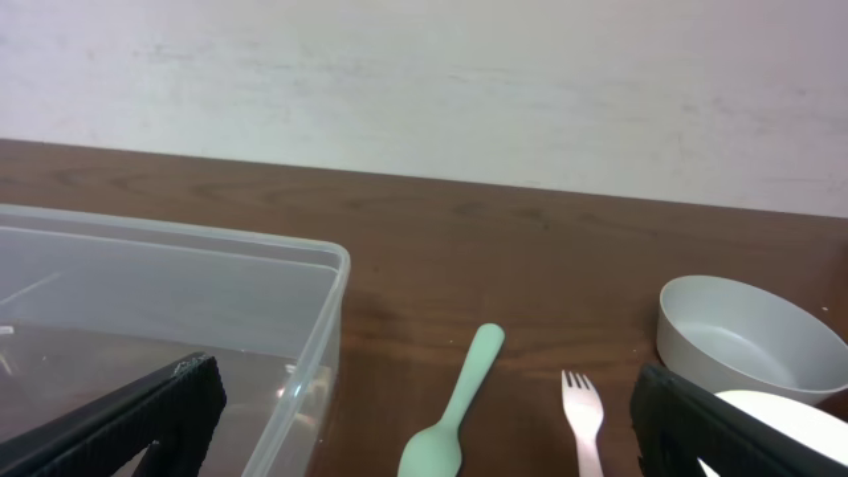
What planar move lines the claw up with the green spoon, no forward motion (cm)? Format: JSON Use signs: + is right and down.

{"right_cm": 0.6, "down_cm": 14.7}

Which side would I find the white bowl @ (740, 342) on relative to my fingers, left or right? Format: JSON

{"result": "right"}

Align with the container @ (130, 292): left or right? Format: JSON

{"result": "left"}

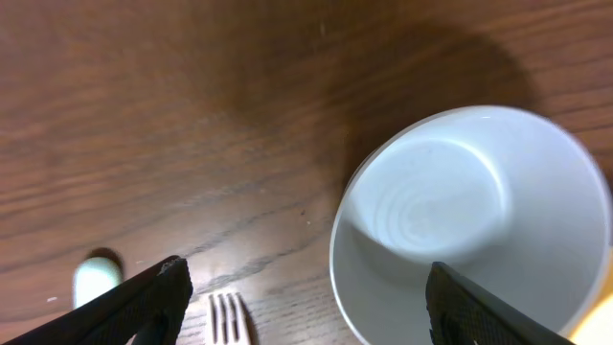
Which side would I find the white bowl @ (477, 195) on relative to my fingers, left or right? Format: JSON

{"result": "right"}

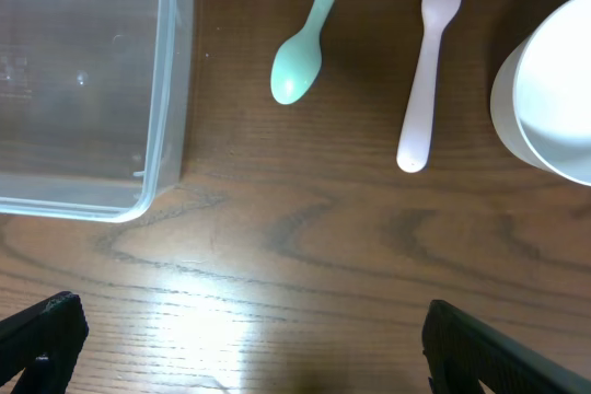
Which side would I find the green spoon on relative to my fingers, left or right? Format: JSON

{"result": "right"}

